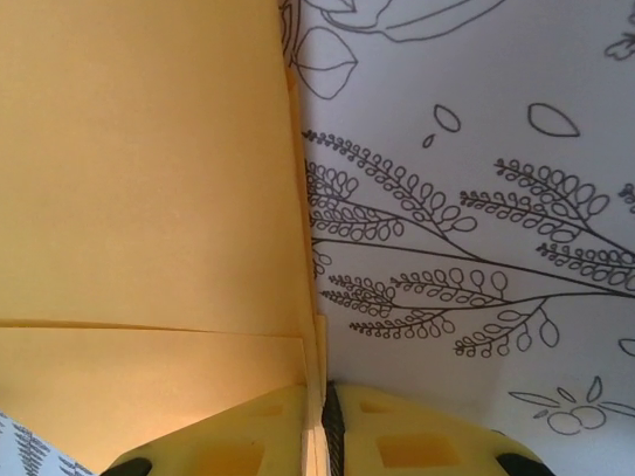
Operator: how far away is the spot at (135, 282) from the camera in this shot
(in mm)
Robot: 87
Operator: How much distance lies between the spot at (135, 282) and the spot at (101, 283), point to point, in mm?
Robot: 8
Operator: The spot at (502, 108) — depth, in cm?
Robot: 6.0
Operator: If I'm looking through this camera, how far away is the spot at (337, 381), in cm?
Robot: 9.0
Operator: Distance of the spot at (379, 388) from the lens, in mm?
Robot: 87
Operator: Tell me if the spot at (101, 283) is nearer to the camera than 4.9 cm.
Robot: no
